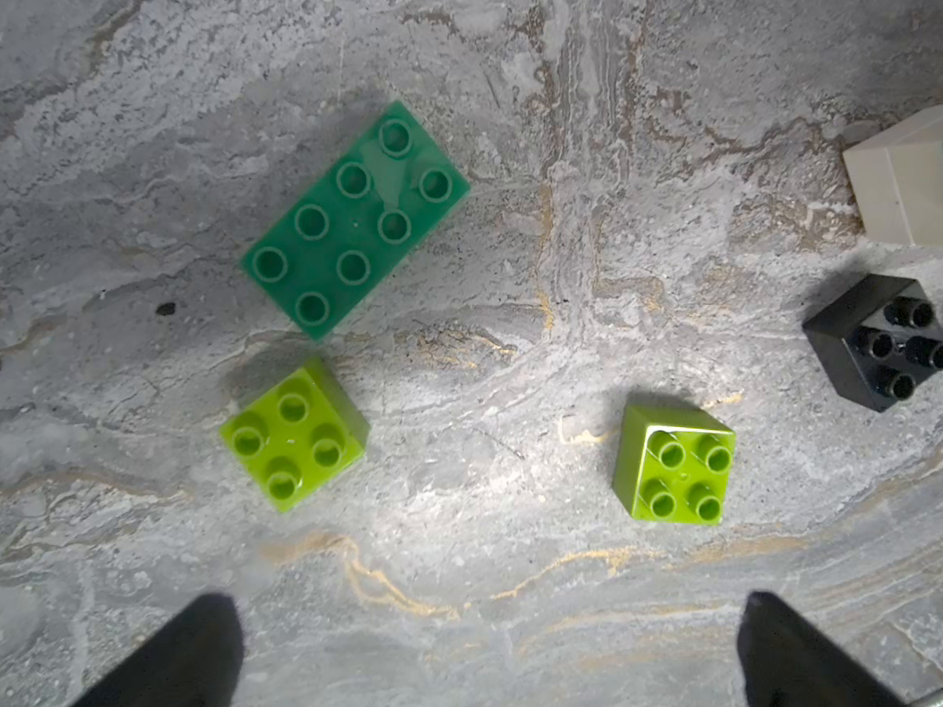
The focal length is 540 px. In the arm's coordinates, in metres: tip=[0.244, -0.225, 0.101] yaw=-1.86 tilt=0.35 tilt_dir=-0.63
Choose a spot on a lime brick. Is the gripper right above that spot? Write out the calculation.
Lime brick: at (296, 437)
Where the gripper would land: (458, 442)
Offset right in the picture ≈ -0.050 m
Offset up in the picture ≈ 0.010 m
Picture right, in the arm's axes = (cos(yaw), sin(yaw)) = (cos(-1.86), sin(-1.86)) = (-0.285, -0.958)
Picture up, in the arm's axes = (-sin(yaw), cos(yaw)) = (0.958, -0.285)
Move = offset right × picture right + offset up × picture up = -0.050 × (-0.285, -0.958) + 0.010 × (0.958, -0.285) = (0.024, 0.045) m
New position = tip + move = (0.244, -0.225) + (0.024, 0.045) = (0.268, -0.180) m
Length of the move = √(0.024² + 0.045²) = 0.051 m
Lined up (within 0.02 m)? 0.051 ≥ 0.02, so no
